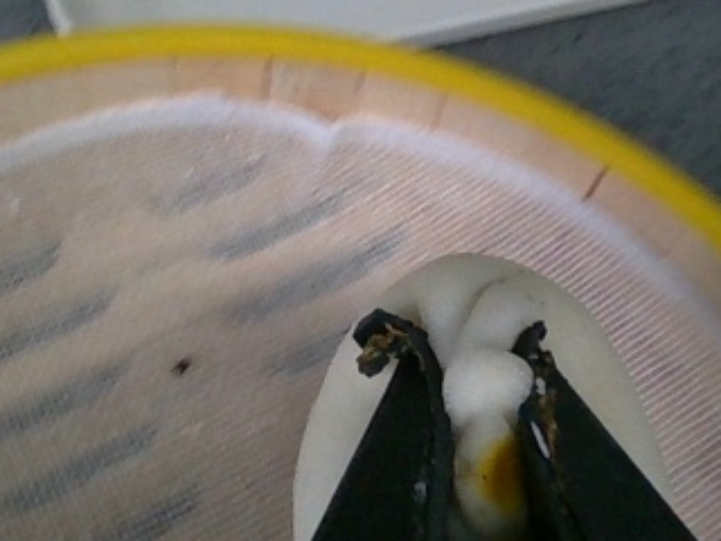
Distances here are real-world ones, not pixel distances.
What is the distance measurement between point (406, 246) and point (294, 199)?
2.5cm

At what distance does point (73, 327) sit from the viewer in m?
0.166

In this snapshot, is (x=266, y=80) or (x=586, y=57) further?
(x=586, y=57)

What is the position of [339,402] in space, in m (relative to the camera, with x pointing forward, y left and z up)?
(0.110, 0.003, -0.016)

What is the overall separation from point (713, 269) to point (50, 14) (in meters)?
0.177

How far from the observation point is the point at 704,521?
0.526ft

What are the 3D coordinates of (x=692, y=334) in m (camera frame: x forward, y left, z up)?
(0.164, -0.061, -0.012)

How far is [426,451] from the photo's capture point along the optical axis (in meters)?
0.079

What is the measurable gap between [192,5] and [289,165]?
0.312 ft

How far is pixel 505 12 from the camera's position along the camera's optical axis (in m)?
0.252

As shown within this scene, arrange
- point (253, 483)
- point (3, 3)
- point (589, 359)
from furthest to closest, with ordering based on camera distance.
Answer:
point (3, 3), point (253, 483), point (589, 359)

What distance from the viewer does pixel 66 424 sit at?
15.8cm

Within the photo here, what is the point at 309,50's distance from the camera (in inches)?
6.31

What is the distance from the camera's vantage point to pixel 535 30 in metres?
0.260

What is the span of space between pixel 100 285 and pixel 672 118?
6.53 inches

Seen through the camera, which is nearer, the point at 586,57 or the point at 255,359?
the point at 255,359

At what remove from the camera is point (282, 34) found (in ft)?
0.526

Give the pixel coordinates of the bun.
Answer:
[586, 395]
